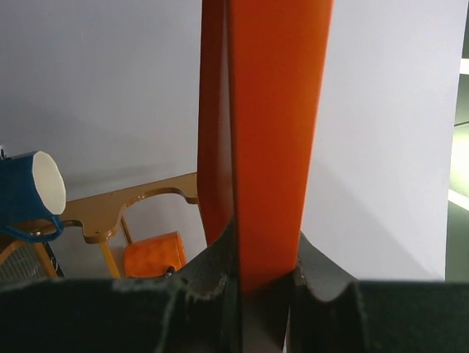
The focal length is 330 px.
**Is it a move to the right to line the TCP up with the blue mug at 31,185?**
no

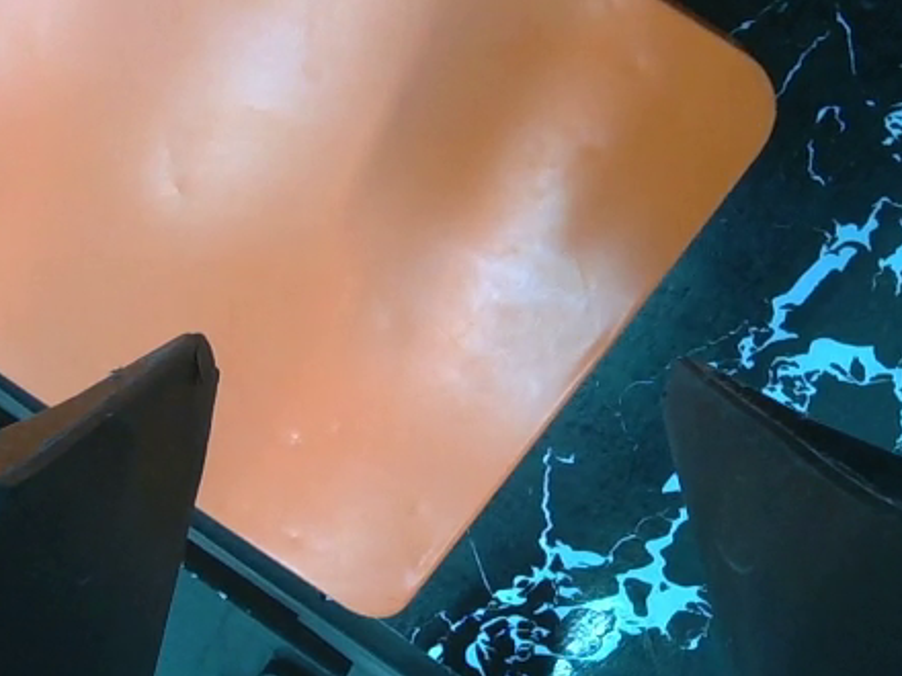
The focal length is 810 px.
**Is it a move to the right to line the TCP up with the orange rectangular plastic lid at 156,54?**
no

